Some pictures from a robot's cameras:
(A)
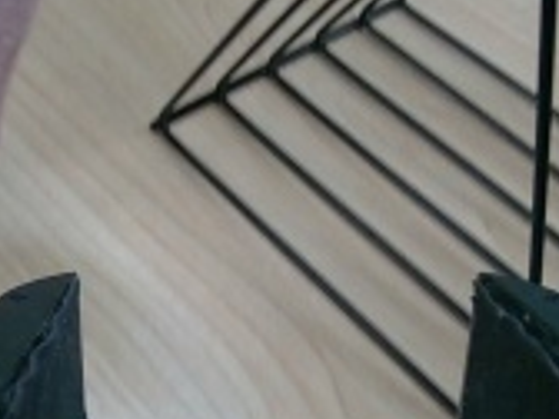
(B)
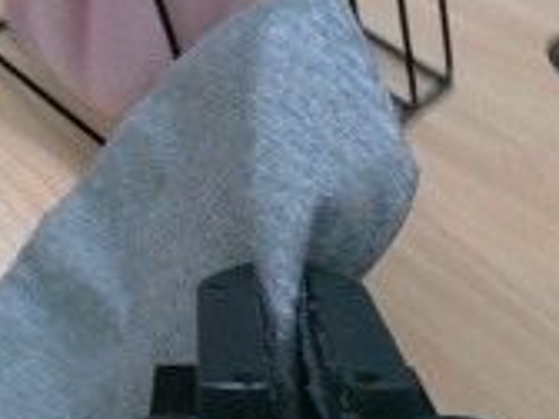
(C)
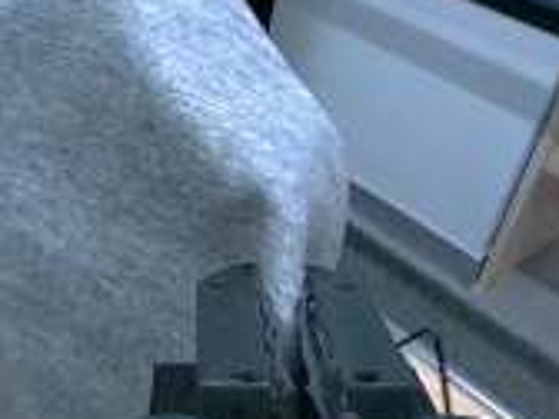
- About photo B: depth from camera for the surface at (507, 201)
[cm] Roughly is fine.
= 34
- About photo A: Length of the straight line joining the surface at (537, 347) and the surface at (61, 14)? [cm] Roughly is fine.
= 31
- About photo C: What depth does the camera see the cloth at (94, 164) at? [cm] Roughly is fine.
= 13
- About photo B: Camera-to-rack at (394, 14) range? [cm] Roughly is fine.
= 42
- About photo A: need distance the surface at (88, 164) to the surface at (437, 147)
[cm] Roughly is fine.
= 15
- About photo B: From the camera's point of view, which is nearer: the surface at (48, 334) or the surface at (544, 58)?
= surface at (48, 334)
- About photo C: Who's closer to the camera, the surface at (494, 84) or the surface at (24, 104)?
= surface at (24, 104)
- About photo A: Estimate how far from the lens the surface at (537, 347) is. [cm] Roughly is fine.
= 8
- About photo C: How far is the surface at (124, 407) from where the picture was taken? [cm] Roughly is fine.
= 13
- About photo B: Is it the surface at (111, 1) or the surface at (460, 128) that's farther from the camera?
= surface at (460, 128)
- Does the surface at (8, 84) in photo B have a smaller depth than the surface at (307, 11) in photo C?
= yes
